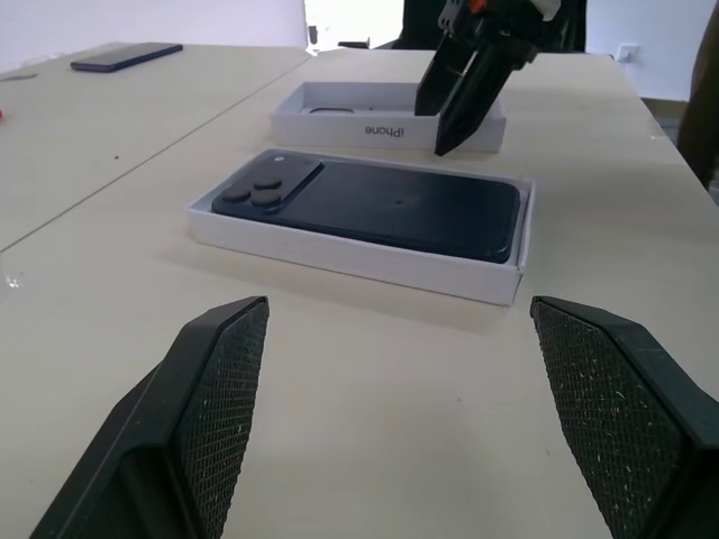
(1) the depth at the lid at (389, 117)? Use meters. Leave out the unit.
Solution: 0.33
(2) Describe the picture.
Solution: A dark phone sits in an open white box on a pale table, with an iPhone box part, another gripper and a second phone behind it, and two black gripper fingers in the foreground.
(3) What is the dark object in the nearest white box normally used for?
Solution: Making calls, messaging and taking photos.
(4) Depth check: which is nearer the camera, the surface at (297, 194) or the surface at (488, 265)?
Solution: surface at (488, 265)
